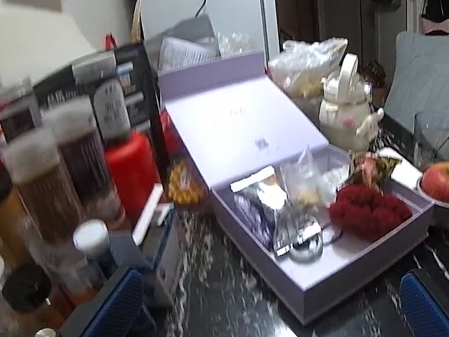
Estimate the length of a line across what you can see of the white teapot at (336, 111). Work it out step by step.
Real size ≈ 10.3 cm
Edge pixels: (319, 120), (370, 95)
Size in pixels = √((370 − 319)² + (120 − 95)²) = 57 px
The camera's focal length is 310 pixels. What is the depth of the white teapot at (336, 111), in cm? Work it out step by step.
Distance = focal length × real size ÷ size in pixels = 310 × 10.3 ÷ 57 = 56.0 cm
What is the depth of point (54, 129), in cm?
25.9
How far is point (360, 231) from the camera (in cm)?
38.1
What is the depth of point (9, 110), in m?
0.27
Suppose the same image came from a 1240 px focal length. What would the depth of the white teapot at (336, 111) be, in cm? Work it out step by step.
Distance = focal length × real size ÷ size in pixels = 1240 × 10.3 ÷ 57 = 224.1 cm
